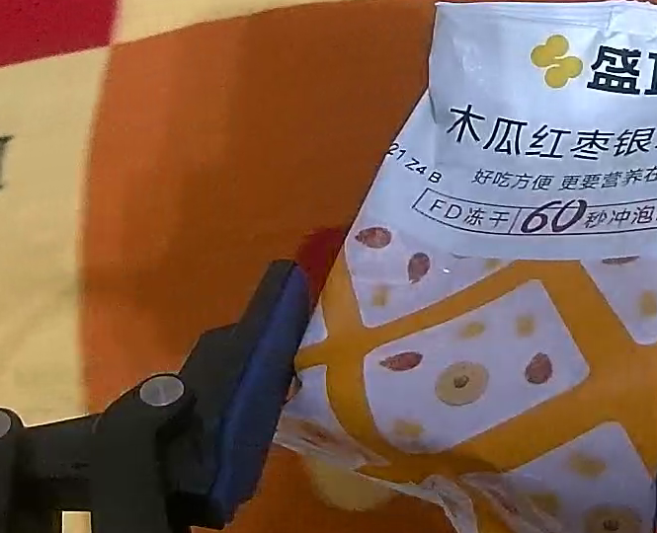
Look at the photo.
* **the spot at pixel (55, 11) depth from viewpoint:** 24.4 cm
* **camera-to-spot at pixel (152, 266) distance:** 19.7 cm
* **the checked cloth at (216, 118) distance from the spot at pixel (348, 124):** 4.9 cm
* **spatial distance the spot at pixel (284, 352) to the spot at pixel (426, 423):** 2.7 cm
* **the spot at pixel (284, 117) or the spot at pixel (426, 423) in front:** the spot at pixel (426, 423)
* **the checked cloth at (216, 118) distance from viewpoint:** 21.6 cm
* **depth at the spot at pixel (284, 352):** 10.3 cm
